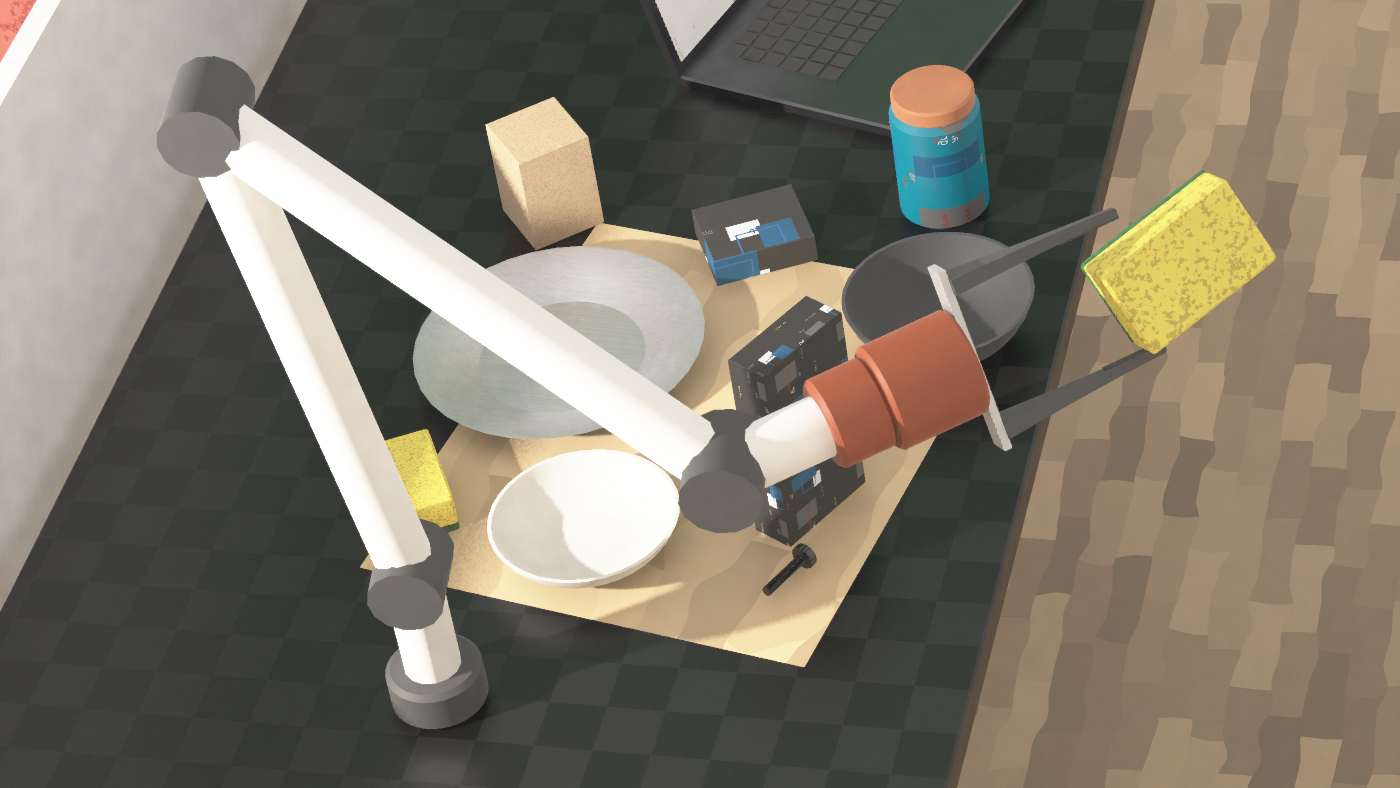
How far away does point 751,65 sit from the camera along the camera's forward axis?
3505 mm

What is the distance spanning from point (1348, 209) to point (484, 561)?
168.7 cm

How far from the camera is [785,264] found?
3308mm

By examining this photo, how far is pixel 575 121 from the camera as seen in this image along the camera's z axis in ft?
11.475

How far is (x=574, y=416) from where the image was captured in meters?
3.194

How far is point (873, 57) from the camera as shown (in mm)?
3491

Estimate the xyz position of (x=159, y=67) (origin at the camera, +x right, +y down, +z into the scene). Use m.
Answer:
(-0.454, -0.274, 3.437)

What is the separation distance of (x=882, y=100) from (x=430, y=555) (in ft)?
2.438

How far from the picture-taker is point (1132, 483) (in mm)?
4214

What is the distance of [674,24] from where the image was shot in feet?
11.474

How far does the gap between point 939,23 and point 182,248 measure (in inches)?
26.53

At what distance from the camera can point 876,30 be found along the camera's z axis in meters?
3.519

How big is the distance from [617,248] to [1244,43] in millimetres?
1583

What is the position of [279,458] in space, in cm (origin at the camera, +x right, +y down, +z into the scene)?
(-33.0, 5.1, 321.6)

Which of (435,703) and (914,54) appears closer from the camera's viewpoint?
(435,703)

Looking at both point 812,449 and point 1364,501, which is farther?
point 1364,501
